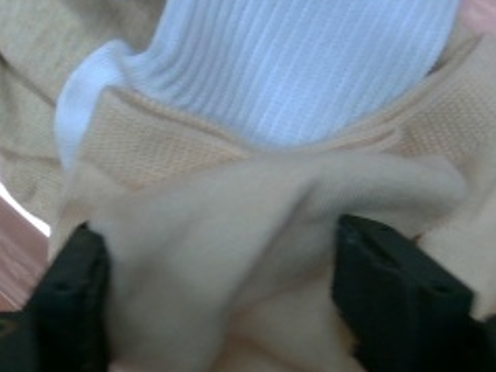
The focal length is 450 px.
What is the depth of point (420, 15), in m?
0.111
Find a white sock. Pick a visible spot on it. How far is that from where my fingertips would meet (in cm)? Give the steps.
Where the fingertips would meet: pixel (225, 246), depth ≈ 11.2 cm
White sock: pixel (312, 42), depth ≈ 11.1 cm
Forward = object depth − fingertip depth = 11.1 − 11.2 = -0.1 cm
Right of the fingertips ≈ 2.1 cm
Down from the fingertips ≈ -5.0 cm
Distance = √(forward² + right² + down²) = √((-0.1)² + 2.1² + (-5.0)²) = 5.4 cm
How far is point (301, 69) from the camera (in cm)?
11.2
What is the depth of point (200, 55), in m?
0.105
